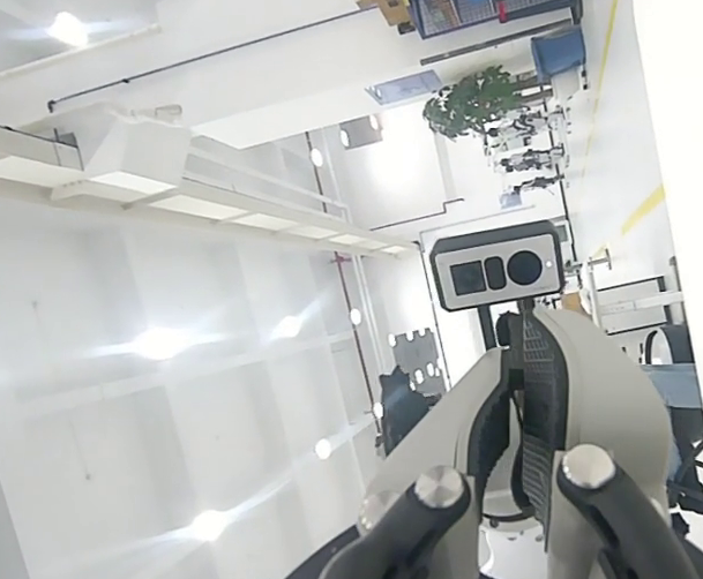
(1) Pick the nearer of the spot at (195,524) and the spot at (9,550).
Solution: It looks like the spot at (9,550) is nearer.
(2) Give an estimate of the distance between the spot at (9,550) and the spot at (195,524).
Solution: 1.28 metres
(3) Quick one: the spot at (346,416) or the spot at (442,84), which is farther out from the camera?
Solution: Probably the spot at (346,416).
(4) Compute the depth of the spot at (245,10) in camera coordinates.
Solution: I'd estimate 5.41 metres.
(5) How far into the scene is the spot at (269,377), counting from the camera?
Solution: Approximately 6.19 metres.
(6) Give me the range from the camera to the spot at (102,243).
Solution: The depth is 5.62 metres.
